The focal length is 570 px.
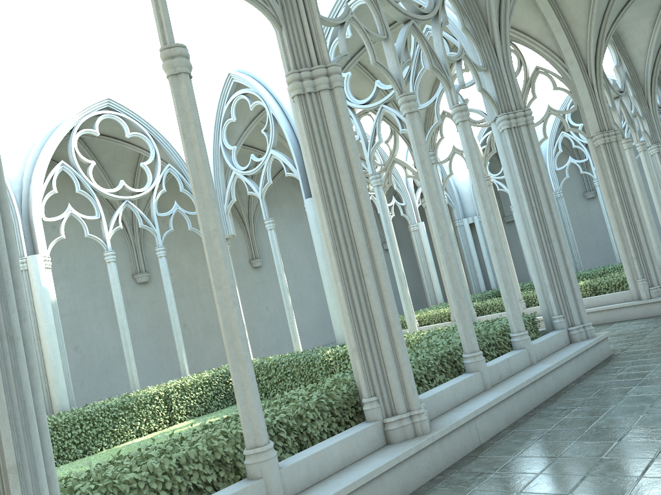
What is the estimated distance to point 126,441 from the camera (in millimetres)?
11072

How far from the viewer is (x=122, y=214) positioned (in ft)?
57.3

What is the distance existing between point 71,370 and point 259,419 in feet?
43.4

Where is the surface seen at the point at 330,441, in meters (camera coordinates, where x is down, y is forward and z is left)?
(1.67, 4.94, 0.00)

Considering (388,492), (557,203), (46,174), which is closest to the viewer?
(388,492)

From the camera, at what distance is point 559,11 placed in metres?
12.3

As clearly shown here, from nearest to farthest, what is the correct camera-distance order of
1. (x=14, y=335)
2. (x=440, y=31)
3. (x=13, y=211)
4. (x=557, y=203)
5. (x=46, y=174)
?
1. (x=14, y=335)
2. (x=440, y=31)
3. (x=13, y=211)
4. (x=46, y=174)
5. (x=557, y=203)

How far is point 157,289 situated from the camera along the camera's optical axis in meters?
18.1

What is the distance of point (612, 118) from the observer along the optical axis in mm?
13706

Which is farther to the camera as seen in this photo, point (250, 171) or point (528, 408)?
point (250, 171)

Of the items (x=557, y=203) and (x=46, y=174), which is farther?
(x=557, y=203)

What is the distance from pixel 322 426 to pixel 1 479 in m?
3.14

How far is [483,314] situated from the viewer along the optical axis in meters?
15.5

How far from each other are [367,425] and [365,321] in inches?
37.2

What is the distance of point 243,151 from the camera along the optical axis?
19765mm

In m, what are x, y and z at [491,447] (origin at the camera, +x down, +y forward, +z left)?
(1.98, 5.66, -1.59)

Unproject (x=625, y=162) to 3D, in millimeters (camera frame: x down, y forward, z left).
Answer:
(-1840, 12410, -6388)

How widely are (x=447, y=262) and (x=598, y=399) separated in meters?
2.29

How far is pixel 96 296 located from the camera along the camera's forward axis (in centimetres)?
1667

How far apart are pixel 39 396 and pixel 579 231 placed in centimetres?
2562

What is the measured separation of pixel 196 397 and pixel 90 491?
878cm

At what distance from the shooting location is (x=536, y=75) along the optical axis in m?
13.6
